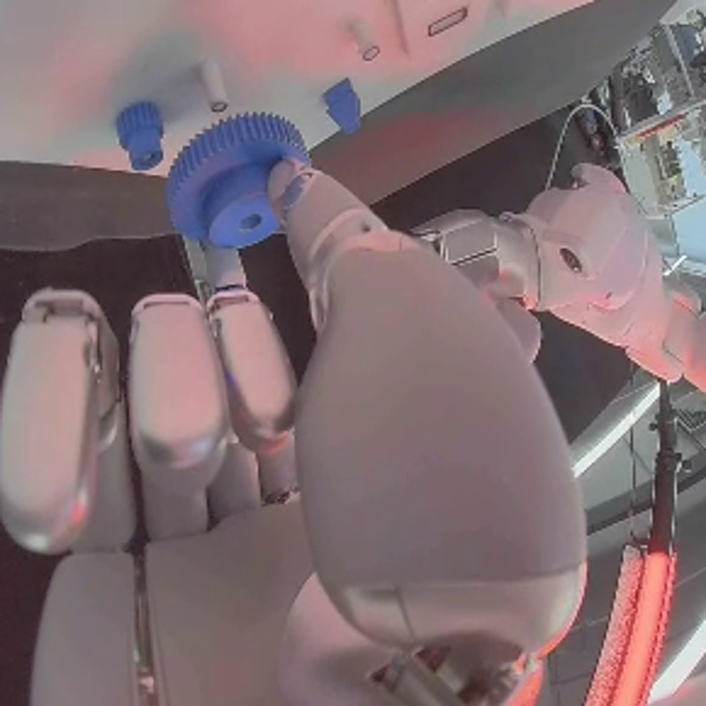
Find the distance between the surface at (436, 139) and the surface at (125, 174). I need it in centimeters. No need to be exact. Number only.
38

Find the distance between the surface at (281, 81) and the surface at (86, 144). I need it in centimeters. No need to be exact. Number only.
11

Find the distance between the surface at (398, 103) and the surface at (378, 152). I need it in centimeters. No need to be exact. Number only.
11

